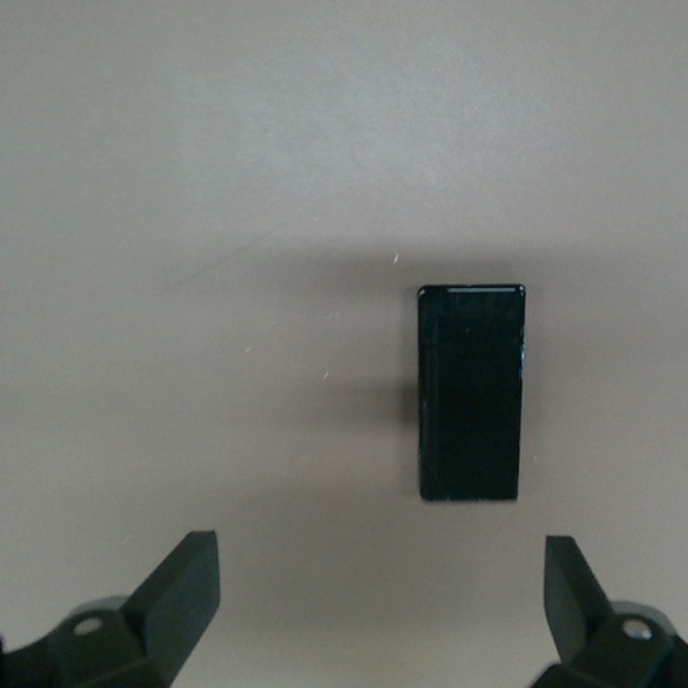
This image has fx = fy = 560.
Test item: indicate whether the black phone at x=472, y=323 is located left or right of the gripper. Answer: Going by the photo, right.
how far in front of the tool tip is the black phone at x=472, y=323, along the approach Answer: Roughly 8.4 in ahead of the tips.
